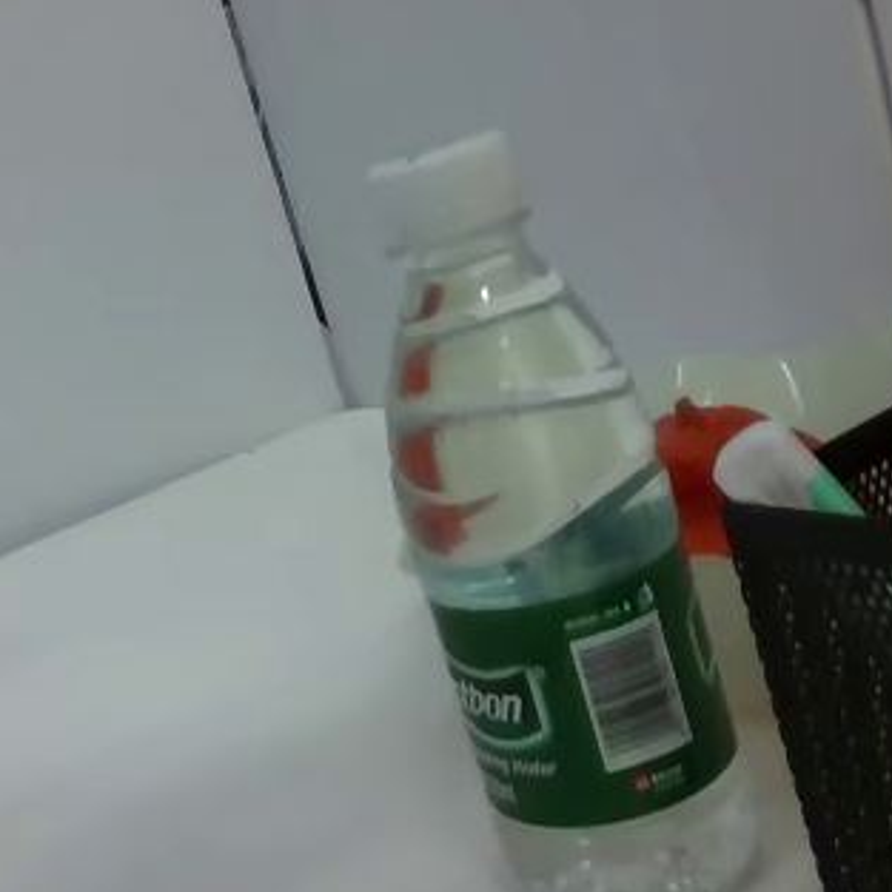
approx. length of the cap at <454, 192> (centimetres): 2.8
